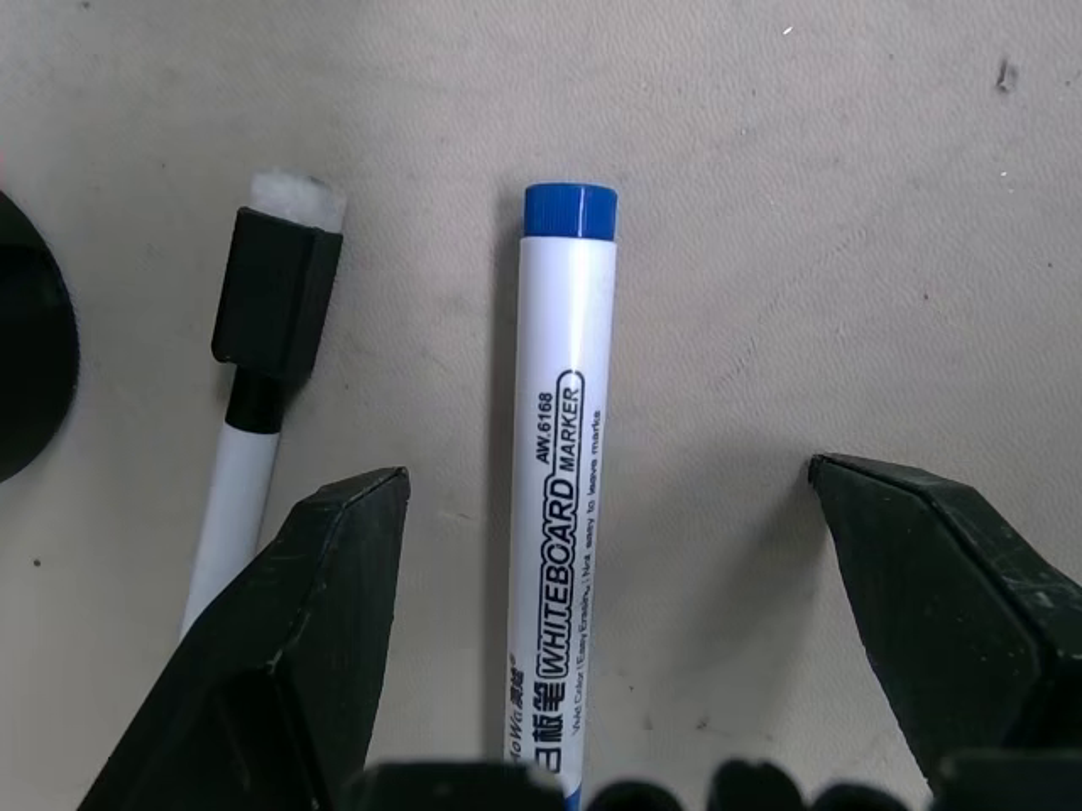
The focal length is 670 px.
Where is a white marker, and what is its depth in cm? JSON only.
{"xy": [254, 421], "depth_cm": 10.7}
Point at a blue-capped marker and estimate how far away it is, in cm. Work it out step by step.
Position in the image: (550, 507)
Opposite edges: (512, 494), (600, 497)
Size in the image = sqrt((600 - 512)^2 + (497 - 494)^2) = 88 px
True size ≈ 1.3 cm
Depth = focal length * true size / size in the image = 670 * 1.3 / 88 = 9.9 cm
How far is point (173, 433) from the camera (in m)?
0.115
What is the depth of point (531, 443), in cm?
9.7
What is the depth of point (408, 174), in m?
0.104
